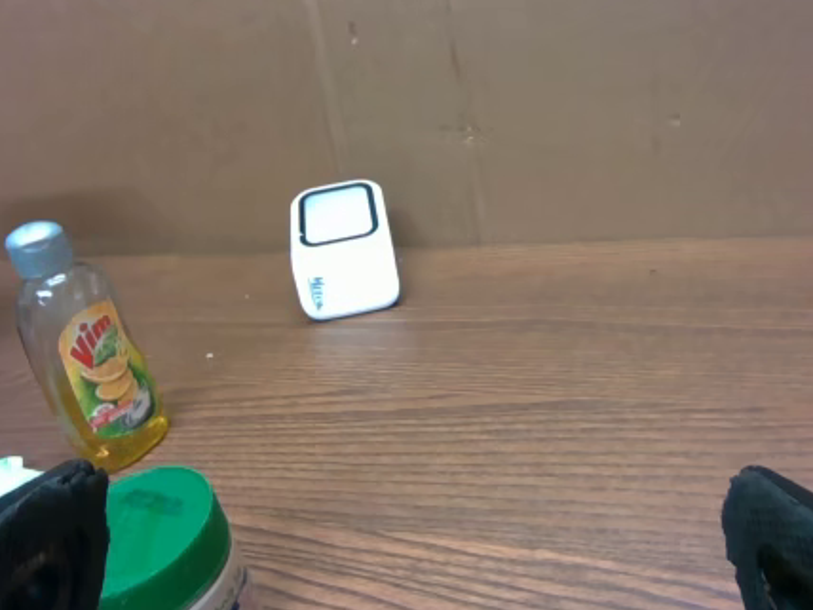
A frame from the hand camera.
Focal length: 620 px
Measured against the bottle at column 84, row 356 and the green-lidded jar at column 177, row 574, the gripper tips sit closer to the green-lidded jar.
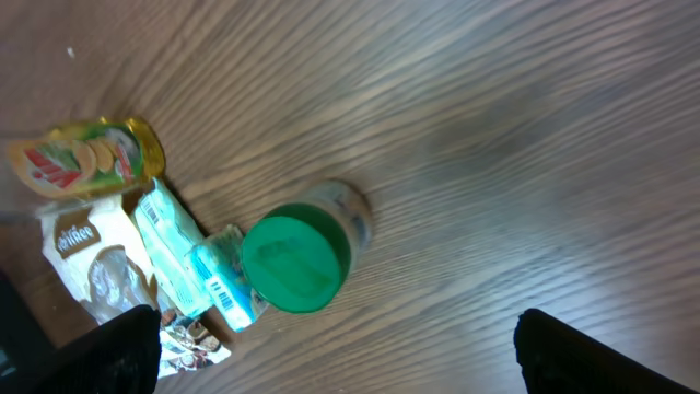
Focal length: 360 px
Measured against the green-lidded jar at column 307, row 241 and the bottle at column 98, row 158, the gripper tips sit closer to the green-lidded jar.
